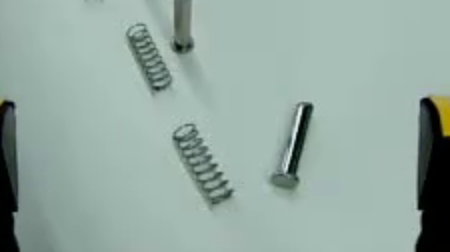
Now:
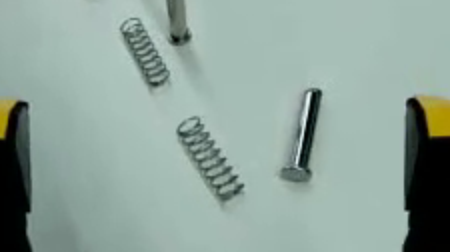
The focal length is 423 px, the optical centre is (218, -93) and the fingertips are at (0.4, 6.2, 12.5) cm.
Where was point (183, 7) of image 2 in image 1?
[188, 17]
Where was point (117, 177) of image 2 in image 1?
[112, 176]
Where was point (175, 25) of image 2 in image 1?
[179, 33]
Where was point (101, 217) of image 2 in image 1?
[94, 214]
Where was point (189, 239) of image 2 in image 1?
[178, 241]
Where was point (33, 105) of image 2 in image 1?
[19, 105]
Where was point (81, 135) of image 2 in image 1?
[79, 134]
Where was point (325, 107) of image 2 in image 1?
[316, 119]
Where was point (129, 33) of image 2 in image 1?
[134, 37]
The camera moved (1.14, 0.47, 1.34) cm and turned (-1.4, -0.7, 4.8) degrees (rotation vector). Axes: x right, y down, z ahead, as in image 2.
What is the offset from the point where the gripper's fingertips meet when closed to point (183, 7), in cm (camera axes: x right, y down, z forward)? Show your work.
In image 1: (188, 17)
Lens distortion: small
Corrected for the turn = (188, 17) rotated by (1.4, 0.7, -4.8) degrees = (202, 8)
Shift in x = 202 − 183 = 19 px
Pixels from centre = 202 − 218 = -16 px
Depth = (focal length × move right − pixels from centre × move ahead) / shift = (423 × 1.14 − (-16) × 1.34) / 19 = (482.22 − (-21.44)) / 19 = 503.66 / 19 = 26.5 cm
Right of the camera ≈ -2.3 cm
Down from the camera ≈ 6.4 cm
From the fingertips = (right, down, depth) − fingertips = (-2.3, 6.4, 26.5) − (0.4, 6.2, 12.5) = (-2.7, 0.2, 14.0) cm
If I closed now, would that point be between the fingertips? no
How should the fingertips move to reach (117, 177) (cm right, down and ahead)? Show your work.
In image 1: (112, 176)
Lens distortion: too large to triangulate
Depth ≈ 19.3 cm
Right of the camera ≈ -5.6 cm
Down from the camera ≈ 14.8 cm
From the fingertips = (right, down, depth) − fingertips = (-5.6, 14.8, 19.3) − (0.4, 6.2, 12.5) = (-6.0, 8.6, 6.8) cm
If I closed now, would that point be between the fingertips? no
